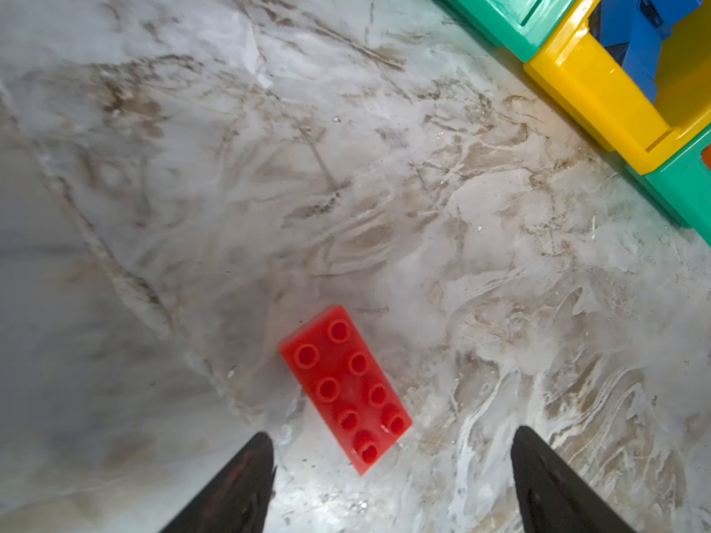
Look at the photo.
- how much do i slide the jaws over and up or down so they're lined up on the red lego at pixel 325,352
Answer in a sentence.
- Move 2.8 cm left and 0.0 cm up.
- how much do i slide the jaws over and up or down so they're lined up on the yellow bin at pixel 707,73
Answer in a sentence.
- Move 20.9 cm right and 10.5 cm up.
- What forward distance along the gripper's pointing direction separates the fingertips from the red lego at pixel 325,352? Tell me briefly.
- Approximately 4.0 cm.
